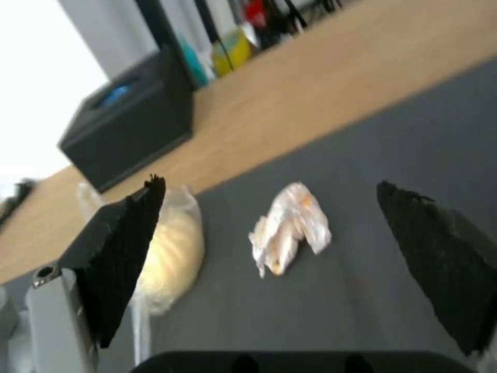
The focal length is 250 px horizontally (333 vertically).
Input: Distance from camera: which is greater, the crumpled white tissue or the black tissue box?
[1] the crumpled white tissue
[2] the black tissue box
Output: 2
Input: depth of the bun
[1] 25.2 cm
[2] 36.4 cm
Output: 1
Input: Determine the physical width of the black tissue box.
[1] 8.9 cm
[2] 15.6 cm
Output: 2
